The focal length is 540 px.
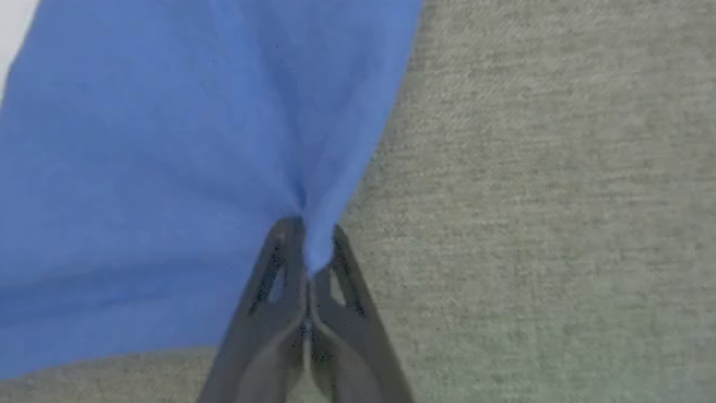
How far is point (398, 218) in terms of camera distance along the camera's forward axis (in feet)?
0.42

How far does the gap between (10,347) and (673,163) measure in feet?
0.51

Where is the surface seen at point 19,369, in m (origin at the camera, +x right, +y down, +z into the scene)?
(-0.082, 0.041, 0.122)

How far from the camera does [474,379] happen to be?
0.13m

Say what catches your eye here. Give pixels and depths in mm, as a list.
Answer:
- garment (199, 76): 114 mm

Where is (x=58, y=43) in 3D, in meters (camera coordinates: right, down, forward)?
(-0.070, -0.037, 0.117)

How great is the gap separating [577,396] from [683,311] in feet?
0.09

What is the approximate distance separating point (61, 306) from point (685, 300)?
139mm

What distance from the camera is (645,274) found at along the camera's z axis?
12.4 cm

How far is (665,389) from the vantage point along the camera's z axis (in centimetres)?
12.5

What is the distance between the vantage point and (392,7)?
0.364 ft

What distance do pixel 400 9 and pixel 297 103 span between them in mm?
28

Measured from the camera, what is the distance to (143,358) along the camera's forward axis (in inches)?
5.06

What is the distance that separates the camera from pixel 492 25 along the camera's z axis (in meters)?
0.12

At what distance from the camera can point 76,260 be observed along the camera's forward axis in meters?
0.12
